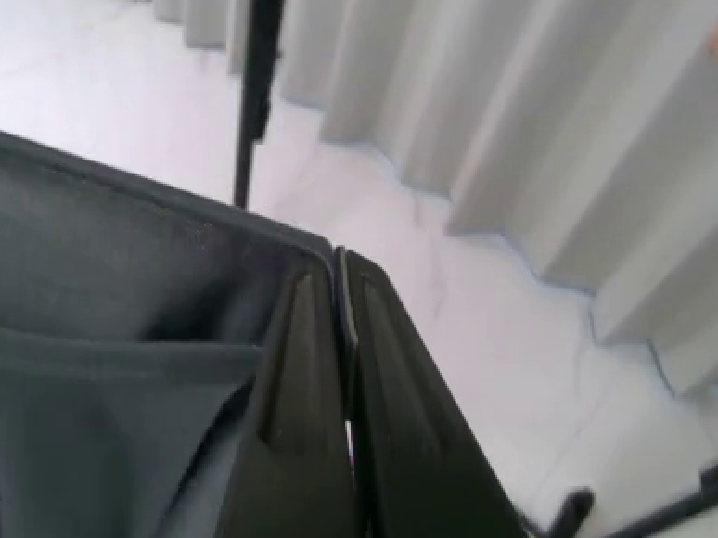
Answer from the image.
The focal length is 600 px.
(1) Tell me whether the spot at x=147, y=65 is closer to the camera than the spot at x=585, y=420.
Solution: no
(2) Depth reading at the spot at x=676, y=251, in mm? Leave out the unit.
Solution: 1196
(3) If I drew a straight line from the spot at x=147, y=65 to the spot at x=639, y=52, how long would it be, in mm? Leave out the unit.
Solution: 1221
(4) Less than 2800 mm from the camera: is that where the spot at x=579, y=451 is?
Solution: yes
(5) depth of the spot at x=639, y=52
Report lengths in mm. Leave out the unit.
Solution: 1108
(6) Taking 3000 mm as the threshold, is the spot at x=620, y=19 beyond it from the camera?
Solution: no
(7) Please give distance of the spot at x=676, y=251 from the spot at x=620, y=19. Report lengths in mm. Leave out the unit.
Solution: 431
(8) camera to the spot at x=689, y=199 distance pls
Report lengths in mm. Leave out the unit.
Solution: 1168
